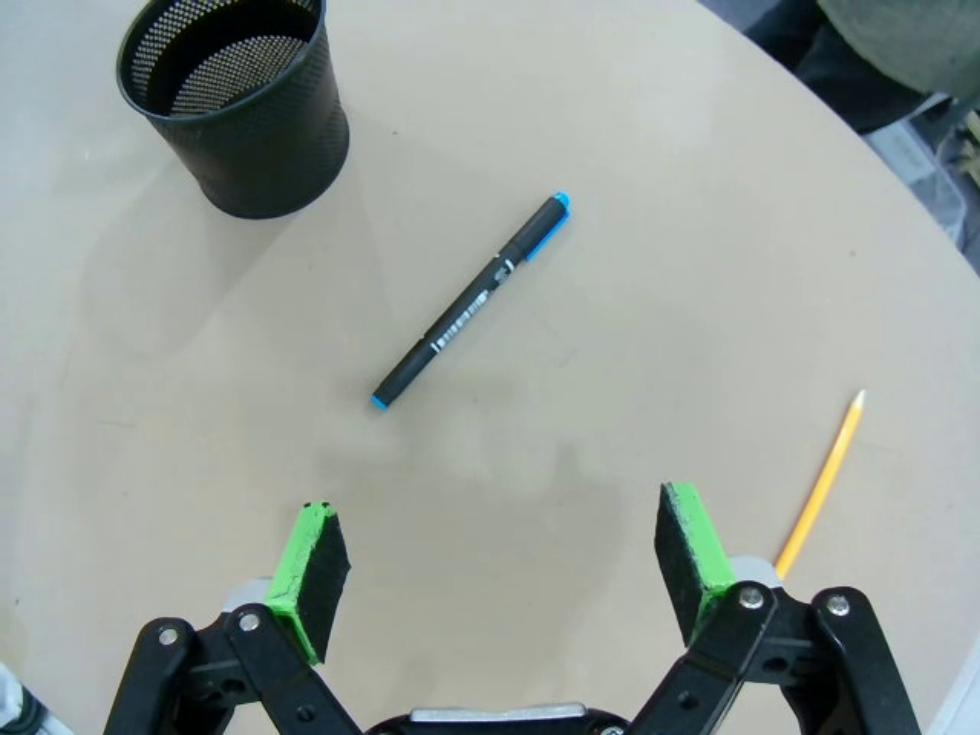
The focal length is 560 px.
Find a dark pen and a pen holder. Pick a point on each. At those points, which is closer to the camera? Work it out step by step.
Dark pen: at (545, 221), depth ≈ 25.2 cm
Pen holder: at (230, 77), depth ≈ 22.1 cm
Compare the depths: 22.1 < 25.2
Closer: pen holder
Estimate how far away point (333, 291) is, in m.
0.24
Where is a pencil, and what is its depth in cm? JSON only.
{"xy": [855, 409], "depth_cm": 27.3}
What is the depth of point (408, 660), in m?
0.23
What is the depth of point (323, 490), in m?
0.24
